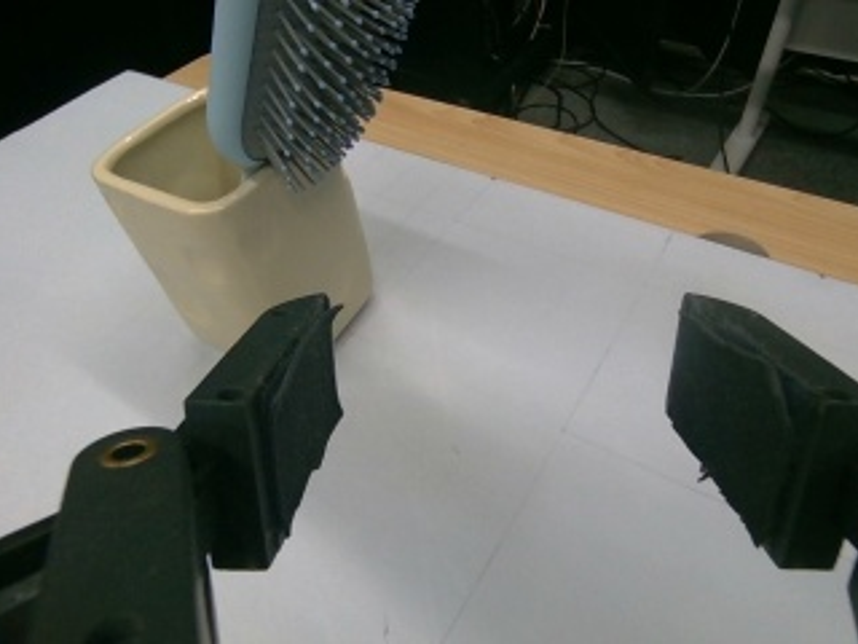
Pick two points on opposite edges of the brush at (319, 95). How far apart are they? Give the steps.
Actual size: about 5.6 cm
Endpoints: (210, 95), (379, 95)
Size in pixels = 379 - 210 = 169 px
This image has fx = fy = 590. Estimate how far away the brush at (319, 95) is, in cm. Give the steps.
Distance from the camera = focal length * actual size / size in pixels = 590 * 5.6 / 169 = 19.6 cm
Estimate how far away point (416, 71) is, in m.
1.662
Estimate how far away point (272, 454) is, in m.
0.074
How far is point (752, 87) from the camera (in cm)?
143.0
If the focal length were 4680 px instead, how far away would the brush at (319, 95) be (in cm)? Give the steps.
Distance from the camera = focal length * actual size / size in pixels = 4680 * 5.6 / 169 = 155.1 cm
